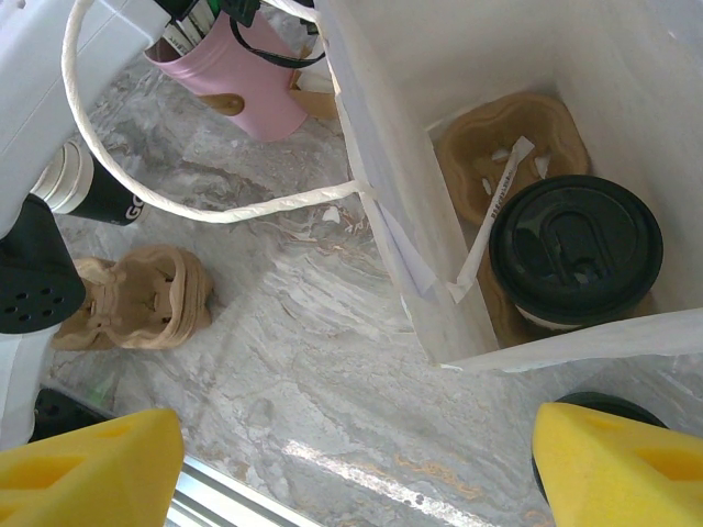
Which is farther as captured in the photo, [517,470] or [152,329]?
[152,329]

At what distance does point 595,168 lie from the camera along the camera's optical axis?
31.9cm

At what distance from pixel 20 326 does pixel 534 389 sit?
0.396 metres

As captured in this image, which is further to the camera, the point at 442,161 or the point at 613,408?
the point at 442,161

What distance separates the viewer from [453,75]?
31.6 cm

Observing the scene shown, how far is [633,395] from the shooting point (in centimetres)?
31.8

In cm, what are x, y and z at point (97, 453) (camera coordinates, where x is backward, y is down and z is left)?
(-7.0, 3.1, 4.2)

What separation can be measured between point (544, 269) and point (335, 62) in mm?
155

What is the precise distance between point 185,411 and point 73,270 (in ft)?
0.771

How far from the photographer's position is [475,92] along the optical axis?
344 mm

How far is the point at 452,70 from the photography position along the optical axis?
0.312 metres

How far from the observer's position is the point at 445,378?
377 millimetres

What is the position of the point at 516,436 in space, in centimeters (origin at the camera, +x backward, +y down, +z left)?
(-34.4, 13.9, -13.2)

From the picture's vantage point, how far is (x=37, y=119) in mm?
238

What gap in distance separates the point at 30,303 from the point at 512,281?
1.074ft

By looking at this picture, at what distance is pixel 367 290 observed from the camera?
16.68 inches

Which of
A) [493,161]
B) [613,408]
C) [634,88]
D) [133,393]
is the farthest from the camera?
[133,393]

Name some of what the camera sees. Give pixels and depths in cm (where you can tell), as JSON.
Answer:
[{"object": "white paper bag", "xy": [385, 187]}, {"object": "paper-wrapped stick", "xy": [492, 214]}, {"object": "takeout coffee", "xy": [576, 250], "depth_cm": 23.0}, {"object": "brown cardboard carrier", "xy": [494, 147], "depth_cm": 38.5}]
